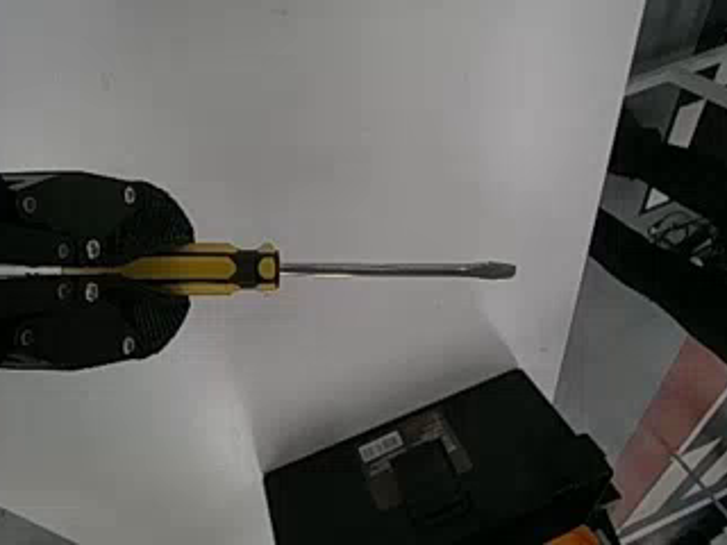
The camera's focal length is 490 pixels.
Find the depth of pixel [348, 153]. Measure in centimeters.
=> 32
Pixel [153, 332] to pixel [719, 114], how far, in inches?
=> 78
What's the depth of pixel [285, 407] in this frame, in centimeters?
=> 48
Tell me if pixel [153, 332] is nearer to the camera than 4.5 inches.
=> no
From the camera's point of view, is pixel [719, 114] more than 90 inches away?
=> no
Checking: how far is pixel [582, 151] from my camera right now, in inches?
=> 16
